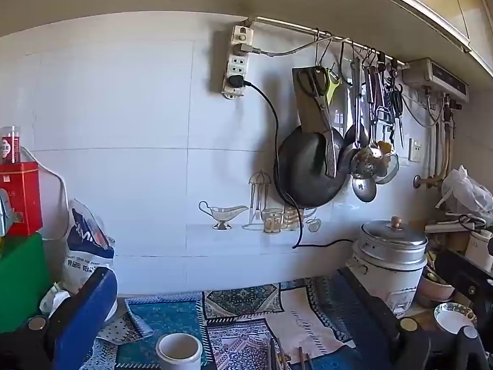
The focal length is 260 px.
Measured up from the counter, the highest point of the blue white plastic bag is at 31.7 cm.
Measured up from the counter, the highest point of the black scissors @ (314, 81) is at 69.7 cm.
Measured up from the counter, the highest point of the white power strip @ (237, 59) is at 79.1 cm.
